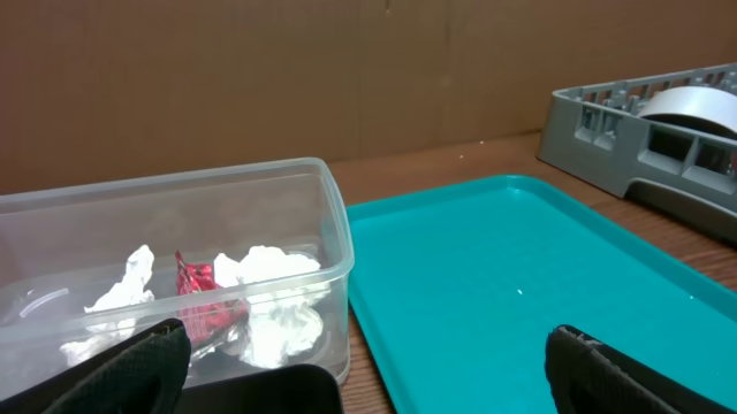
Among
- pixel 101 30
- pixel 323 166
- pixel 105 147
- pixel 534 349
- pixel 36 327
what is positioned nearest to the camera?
pixel 36 327

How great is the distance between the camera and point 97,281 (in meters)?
0.362

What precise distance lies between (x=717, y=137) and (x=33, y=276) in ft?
2.257

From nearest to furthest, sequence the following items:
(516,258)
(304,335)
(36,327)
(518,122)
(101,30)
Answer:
(36,327)
(304,335)
(516,258)
(101,30)
(518,122)

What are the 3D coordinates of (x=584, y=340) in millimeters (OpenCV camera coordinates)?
(47, 29, 82)

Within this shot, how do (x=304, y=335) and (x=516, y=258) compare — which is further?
(x=516, y=258)

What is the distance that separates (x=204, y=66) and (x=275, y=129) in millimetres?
128

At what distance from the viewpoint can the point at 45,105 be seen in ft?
1.593

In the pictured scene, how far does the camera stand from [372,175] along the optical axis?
0.570 m

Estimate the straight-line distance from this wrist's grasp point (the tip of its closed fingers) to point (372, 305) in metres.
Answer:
0.245

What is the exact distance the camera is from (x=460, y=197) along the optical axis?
0.492 metres

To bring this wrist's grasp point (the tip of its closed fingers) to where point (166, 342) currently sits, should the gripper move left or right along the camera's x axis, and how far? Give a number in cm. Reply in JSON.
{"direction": "left", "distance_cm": 4.5}

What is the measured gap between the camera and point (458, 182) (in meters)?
0.540

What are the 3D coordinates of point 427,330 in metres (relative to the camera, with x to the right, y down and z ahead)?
(0.048, 0.101, 0.307)

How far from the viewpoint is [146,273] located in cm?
32.0

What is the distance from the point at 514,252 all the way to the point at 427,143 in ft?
1.021

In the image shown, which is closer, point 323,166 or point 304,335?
point 304,335

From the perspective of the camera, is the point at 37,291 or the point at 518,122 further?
the point at 518,122

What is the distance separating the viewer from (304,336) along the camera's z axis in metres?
0.266

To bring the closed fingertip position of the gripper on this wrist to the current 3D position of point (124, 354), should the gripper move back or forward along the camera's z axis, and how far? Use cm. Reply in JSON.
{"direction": "back", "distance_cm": 2.3}

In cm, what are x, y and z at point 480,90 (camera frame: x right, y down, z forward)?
(18.9, -20.1, 63.3)

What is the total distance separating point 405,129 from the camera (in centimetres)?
62.9

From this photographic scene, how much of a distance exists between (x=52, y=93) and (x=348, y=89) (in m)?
0.392

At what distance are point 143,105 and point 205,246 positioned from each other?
268mm

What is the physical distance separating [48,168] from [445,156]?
0.589 metres

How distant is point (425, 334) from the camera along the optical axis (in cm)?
30.4

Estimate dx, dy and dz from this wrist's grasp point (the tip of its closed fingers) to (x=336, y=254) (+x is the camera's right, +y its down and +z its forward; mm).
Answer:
(-22, -1, 168)
